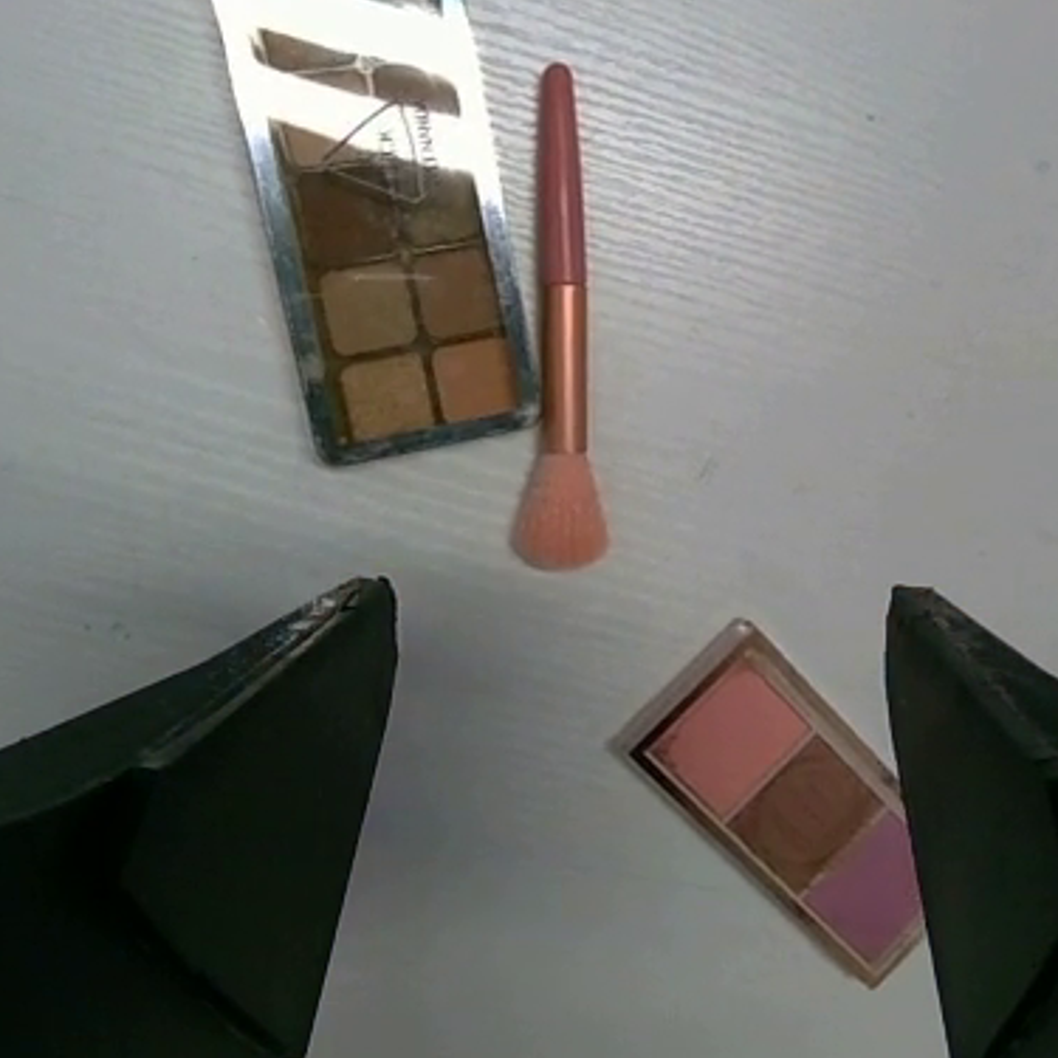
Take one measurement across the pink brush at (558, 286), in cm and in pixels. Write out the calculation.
Real span ~ 11.8 cm
Edge pixels: (558, 63), (558, 568)
Span in pixels = 568 - 63 = 505 px
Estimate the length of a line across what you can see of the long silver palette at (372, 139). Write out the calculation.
Real span ~ 5.3 cm
Edge pixels: (253, 164), (488, 116)
Span in pixels = sqrt((488 - 253)**2 + (164 - 116)**2) = 240 px
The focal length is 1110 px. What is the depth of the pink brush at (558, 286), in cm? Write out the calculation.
Depth = focal length * real span / span in pixels = 1110 * 11.8 / 505 = 25.9 cm
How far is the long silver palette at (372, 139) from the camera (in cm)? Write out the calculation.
Depth = focal length * real span / span in pixels = 1110 * 5.3 / 240 = 24.5 cm
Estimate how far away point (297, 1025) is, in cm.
11.4
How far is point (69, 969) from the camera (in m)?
0.072
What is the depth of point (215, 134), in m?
0.242
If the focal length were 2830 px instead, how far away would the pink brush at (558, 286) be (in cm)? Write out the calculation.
Depth = focal length * real span / span in pixels = 2830 * 11.8 / 505 = 66.1 cm
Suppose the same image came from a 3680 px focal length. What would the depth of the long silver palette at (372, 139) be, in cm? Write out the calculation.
Depth = focal length * real span / span in pixels = 3680 * 5.3 / 240 = 81.3 cm
